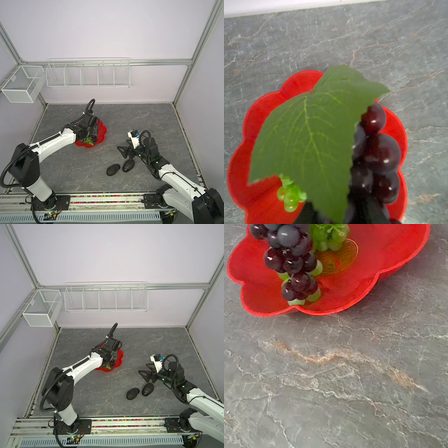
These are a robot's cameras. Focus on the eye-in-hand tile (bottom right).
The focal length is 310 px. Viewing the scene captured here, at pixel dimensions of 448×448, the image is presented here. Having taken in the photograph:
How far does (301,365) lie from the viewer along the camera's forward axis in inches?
12.70

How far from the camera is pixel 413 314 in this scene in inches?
12.17

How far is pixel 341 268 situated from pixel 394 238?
0.07 m

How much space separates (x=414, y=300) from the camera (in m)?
0.32

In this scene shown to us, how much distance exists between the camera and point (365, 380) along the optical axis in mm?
290

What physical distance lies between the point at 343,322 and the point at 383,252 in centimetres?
9.6

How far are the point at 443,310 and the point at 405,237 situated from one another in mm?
91

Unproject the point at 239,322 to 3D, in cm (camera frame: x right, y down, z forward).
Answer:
(-12.2, -1.8, 38.9)

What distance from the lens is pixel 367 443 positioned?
0.26m

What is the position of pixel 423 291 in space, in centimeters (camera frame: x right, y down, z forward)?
(9.0, -4.5, 31.9)

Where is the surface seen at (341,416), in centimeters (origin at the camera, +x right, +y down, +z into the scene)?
(0.4, 6.2, 28.1)

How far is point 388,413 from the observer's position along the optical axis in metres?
0.27

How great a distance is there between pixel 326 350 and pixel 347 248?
13.7 cm

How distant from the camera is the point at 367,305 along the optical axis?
1.090 ft

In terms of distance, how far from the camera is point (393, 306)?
1.055 feet

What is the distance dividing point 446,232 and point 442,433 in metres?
0.21

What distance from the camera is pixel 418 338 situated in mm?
294
